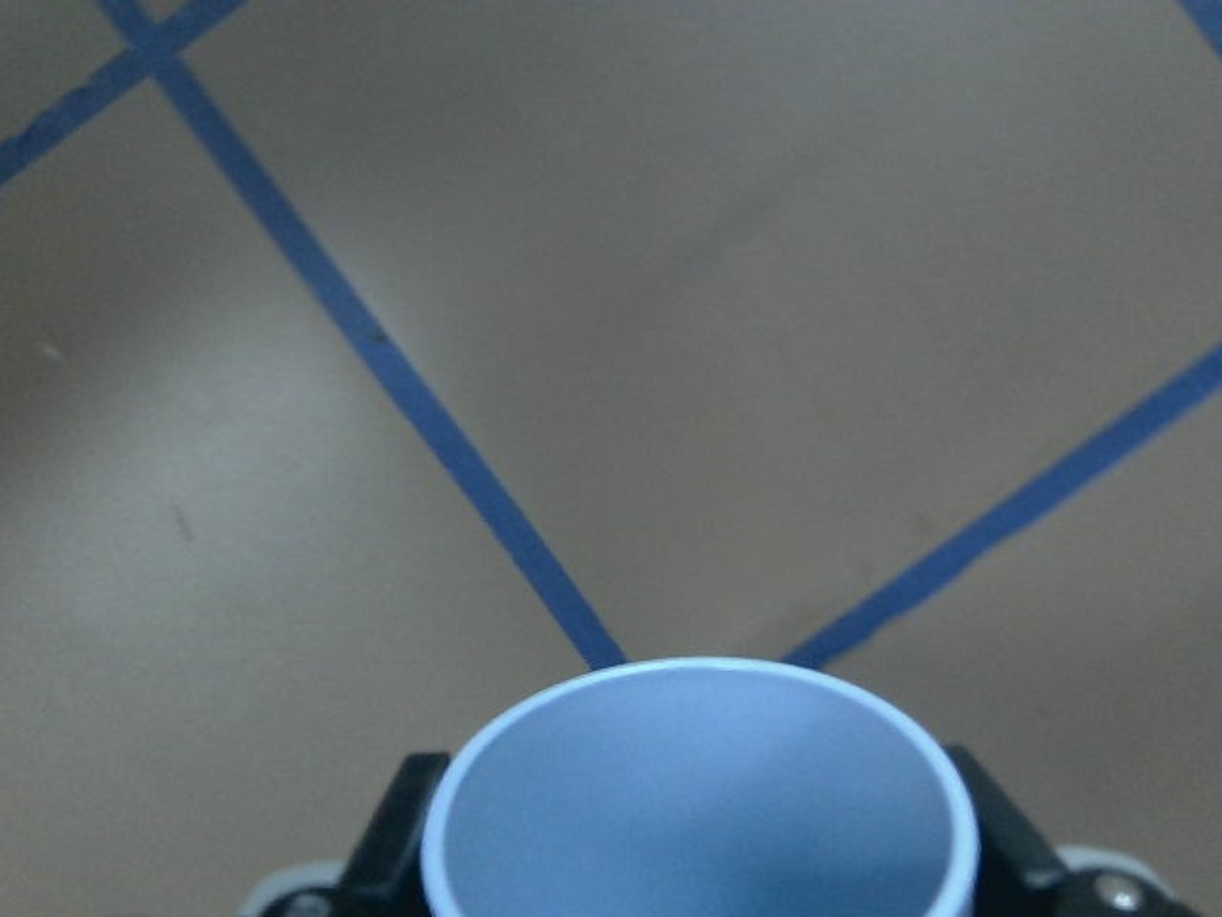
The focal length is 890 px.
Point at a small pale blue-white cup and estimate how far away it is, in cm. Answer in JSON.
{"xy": [697, 812], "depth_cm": 14.4}
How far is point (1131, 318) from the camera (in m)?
0.244
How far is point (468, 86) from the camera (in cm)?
24.6
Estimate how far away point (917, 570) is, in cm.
24.5
